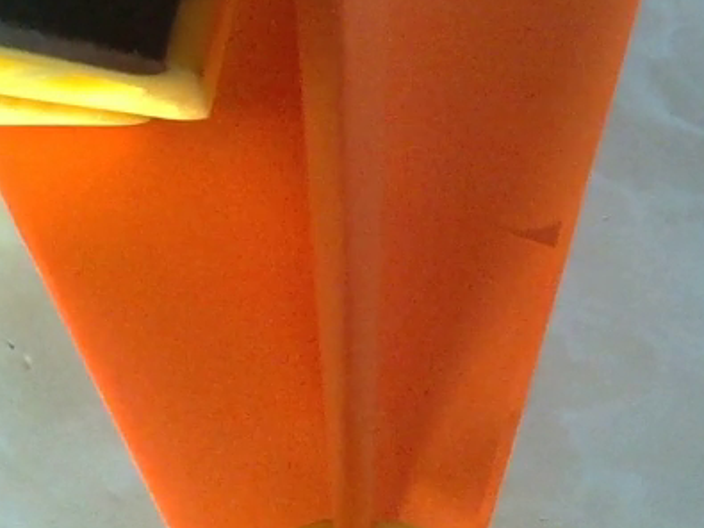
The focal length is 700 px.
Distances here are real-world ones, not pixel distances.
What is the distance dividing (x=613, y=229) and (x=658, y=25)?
3.3cm

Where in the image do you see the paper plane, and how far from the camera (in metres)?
[410,213], 0.099 metres

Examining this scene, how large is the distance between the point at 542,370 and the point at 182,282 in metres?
0.054

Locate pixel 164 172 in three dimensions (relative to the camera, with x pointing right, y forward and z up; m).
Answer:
(-0.027, 0.100, 0.013)

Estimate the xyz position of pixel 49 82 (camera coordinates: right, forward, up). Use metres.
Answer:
(-0.026, 0.062, 0.016)

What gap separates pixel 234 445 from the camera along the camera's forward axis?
97 mm

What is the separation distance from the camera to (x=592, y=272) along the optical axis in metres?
0.105

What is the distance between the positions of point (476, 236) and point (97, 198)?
54 mm

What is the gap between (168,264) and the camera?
0.327 feet

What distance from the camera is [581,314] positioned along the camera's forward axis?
0.343ft

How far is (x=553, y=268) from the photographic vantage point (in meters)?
0.104

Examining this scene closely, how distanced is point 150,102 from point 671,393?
0.084 meters

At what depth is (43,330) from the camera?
0.100 m

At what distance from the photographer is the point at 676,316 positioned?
0.105m

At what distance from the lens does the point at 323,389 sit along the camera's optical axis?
0.098 meters
